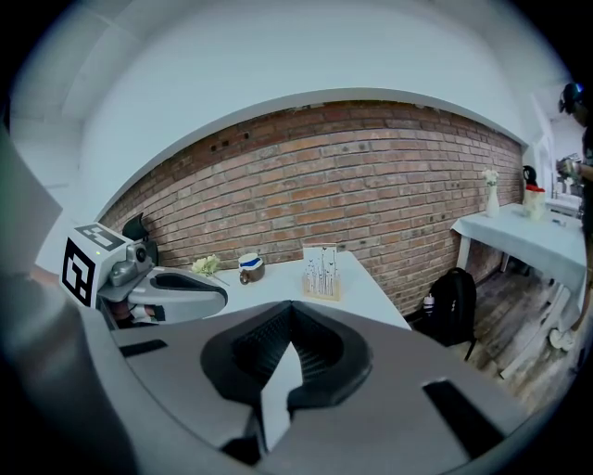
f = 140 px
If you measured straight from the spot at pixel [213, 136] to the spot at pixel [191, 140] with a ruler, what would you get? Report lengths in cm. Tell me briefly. My estimate is 11.8cm.
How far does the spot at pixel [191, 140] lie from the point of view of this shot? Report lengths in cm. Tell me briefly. Approximately 53.3cm.
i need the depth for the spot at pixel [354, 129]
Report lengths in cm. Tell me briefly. About 54.4cm.
